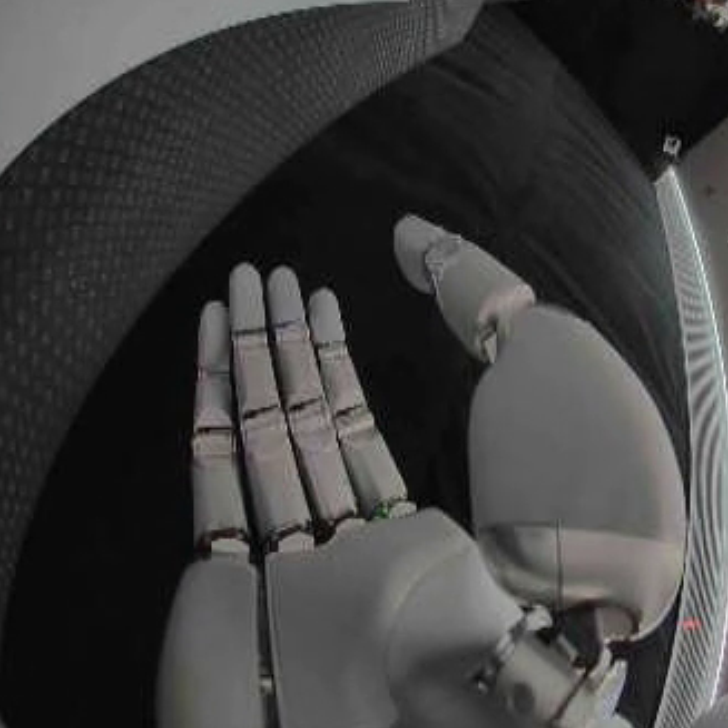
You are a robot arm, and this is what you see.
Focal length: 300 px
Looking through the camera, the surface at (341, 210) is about 12.9in away.
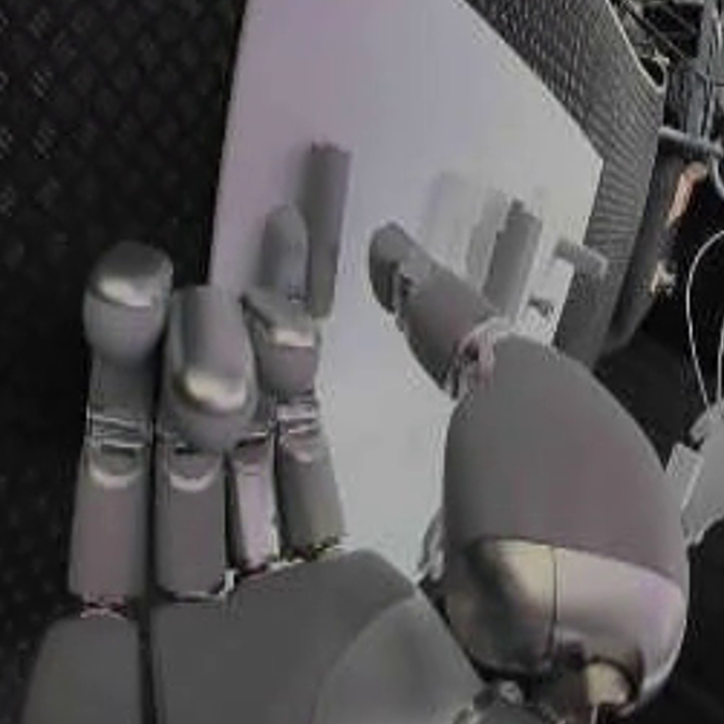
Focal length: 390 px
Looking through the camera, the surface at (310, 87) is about 4.6in away.
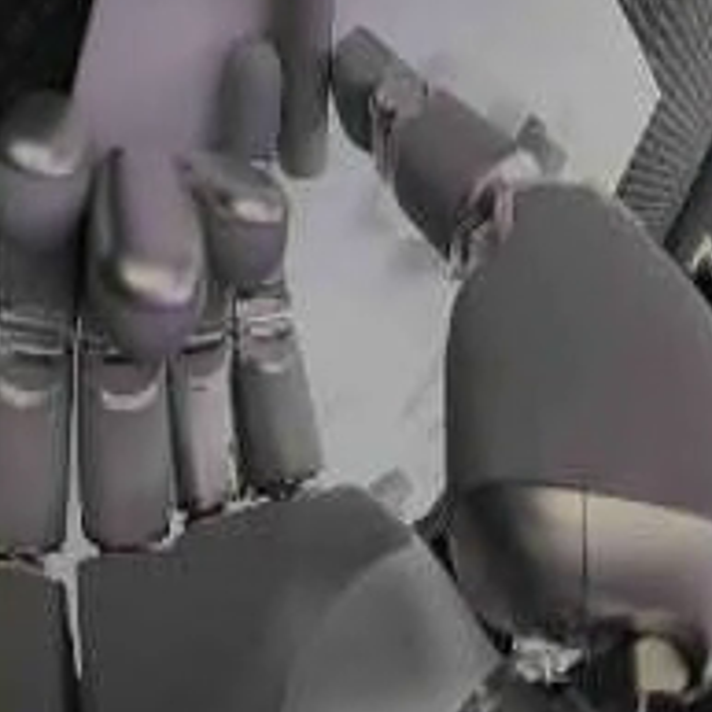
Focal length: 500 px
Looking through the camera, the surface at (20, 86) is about 3.4in away.
